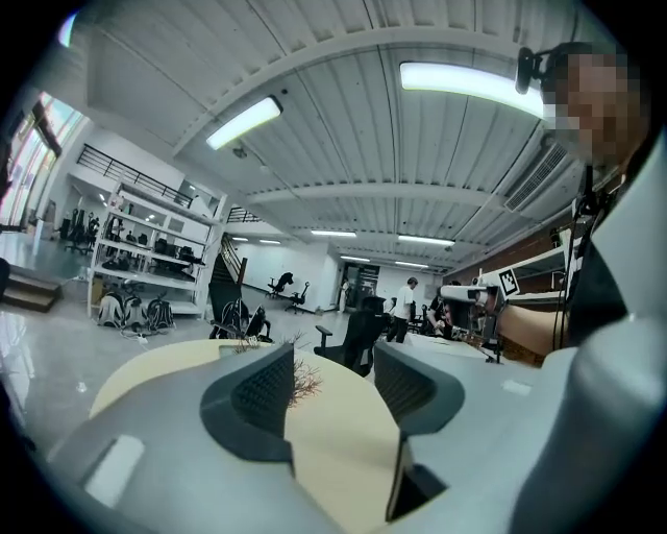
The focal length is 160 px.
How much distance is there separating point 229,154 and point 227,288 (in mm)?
2286

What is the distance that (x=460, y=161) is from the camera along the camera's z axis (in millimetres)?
1386

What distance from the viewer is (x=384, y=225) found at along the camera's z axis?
378.3 cm

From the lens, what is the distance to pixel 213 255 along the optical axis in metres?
2.807

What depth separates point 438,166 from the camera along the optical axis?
5.267 feet

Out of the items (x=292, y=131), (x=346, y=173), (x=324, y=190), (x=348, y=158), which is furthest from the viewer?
(x=324, y=190)

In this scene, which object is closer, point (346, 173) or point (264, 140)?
point (264, 140)

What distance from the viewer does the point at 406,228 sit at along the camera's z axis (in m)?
3.643

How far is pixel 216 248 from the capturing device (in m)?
2.857

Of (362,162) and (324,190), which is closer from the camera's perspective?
(362,162)

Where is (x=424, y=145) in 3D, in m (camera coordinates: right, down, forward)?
(1.064, -1.388, 1.388)

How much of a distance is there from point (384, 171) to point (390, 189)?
30.0 centimetres

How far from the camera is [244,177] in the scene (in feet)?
8.902

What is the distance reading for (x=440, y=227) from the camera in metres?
3.108

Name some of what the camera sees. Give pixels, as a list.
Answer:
- flower (305,384)

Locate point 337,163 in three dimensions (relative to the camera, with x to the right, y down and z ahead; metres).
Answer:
(0.072, -1.500, 2.054)

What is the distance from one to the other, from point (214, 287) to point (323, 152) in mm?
2114

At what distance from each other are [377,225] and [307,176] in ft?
7.070
